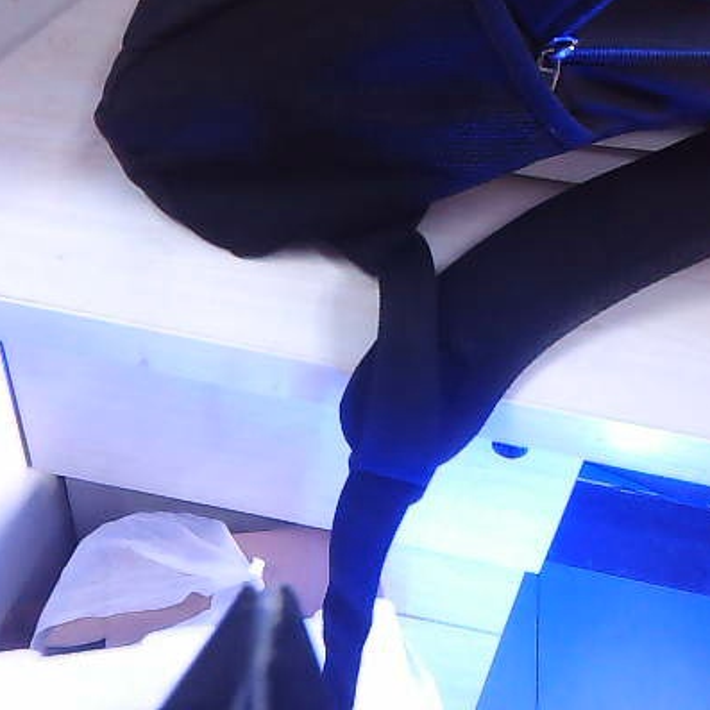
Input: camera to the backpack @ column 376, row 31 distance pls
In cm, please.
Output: 30.5 cm
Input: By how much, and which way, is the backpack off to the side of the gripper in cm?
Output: 1.7 cm to the right
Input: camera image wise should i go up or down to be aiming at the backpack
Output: up
